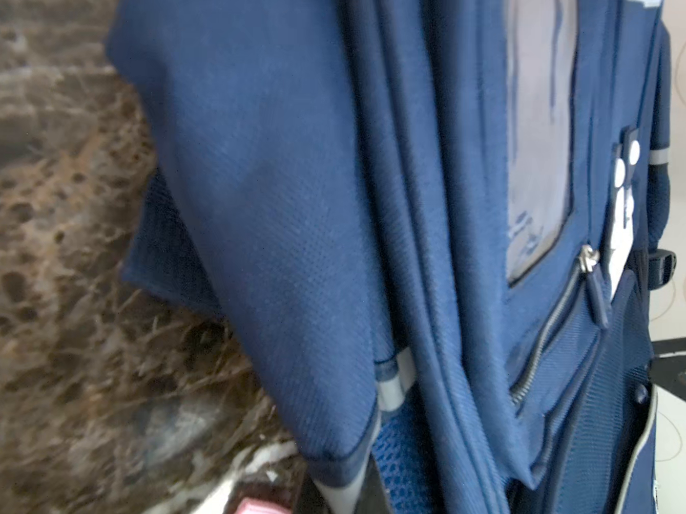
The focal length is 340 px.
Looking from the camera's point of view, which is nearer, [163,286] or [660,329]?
[163,286]

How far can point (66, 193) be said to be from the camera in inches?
2.86

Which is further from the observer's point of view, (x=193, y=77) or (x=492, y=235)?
(x=492, y=235)

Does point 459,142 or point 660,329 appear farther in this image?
point 660,329

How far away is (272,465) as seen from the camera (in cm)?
10.4

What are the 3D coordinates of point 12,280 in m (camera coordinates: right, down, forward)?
(-0.066, 0.004, 0.067)

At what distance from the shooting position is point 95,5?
75 millimetres

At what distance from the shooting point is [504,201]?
0.08 metres

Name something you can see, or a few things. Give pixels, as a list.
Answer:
- navy strap (171, 254)

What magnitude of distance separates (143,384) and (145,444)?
1.4 centimetres

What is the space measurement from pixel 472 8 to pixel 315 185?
0.04 meters

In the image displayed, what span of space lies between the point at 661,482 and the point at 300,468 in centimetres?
68.5

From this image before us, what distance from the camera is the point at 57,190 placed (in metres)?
0.07

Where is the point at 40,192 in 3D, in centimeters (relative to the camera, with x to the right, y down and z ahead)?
(-6.2, -1.2, 7.0)

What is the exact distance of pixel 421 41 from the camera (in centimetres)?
6.4

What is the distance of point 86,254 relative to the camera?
2.95 inches

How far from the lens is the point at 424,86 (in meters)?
0.06

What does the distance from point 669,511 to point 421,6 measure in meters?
0.78
